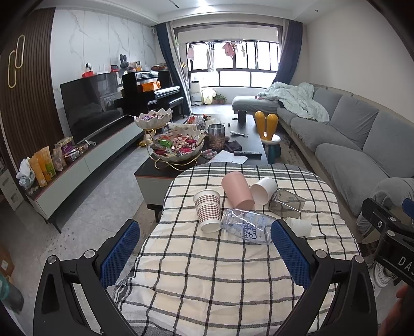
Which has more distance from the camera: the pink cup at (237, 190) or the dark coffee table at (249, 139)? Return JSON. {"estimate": "dark coffee table"}
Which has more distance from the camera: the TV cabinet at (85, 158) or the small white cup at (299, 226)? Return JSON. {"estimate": "TV cabinet"}
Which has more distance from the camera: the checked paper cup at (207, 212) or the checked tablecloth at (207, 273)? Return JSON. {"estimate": "checked paper cup"}
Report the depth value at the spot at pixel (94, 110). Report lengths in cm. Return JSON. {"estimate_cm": 147.5}
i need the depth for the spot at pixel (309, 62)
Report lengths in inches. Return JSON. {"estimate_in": 83.2}
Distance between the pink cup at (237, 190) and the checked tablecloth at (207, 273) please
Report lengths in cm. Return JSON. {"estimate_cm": 22.6}
